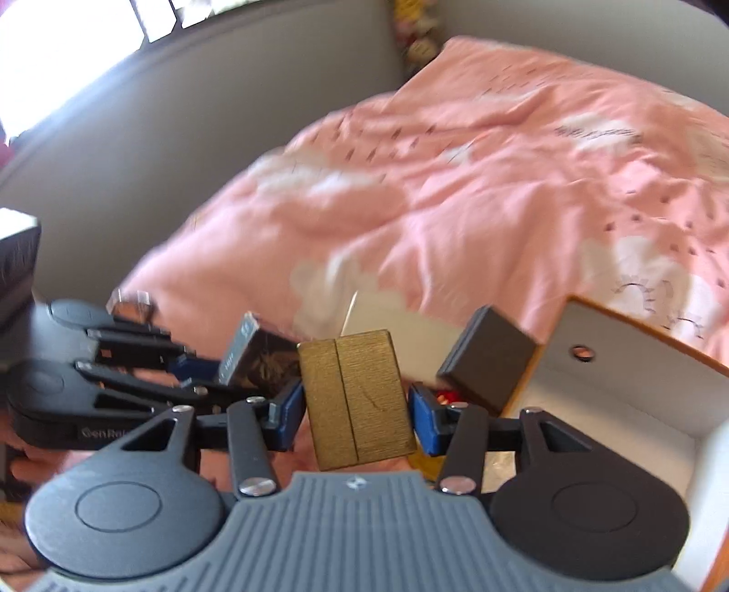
Question: Which of the two, the gold-brown box or the surface at (450, 281), is further from the camera?
Answer: surface at (450, 281)

Question: the depth at the surface at (250, 252)? Answer in inches. Just the number.
Answer: 12.8

Question: Locate a dark grey box and estimate the distance from the camera (inches).
Answer: (487, 359), 10.7 inches

Question: What's the depth to the surface at (408, 310)? Answer in inches. Just the number.
Answer: 12.3

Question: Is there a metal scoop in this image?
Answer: nope

Question: Find the depth of the grey headboard at (158, 150). Answer in inches. Just the number.
Answer: 39.4

